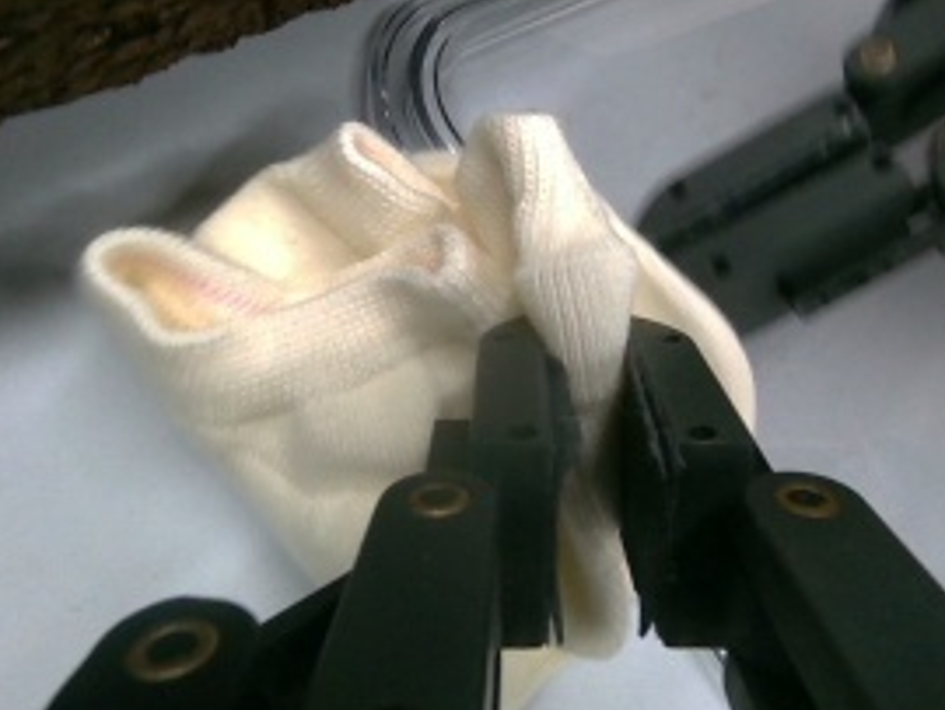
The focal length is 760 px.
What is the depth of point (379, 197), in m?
0.099
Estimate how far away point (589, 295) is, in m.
0.091
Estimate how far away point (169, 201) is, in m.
0.123
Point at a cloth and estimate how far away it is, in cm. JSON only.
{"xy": [302, 316], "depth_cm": 8.9}
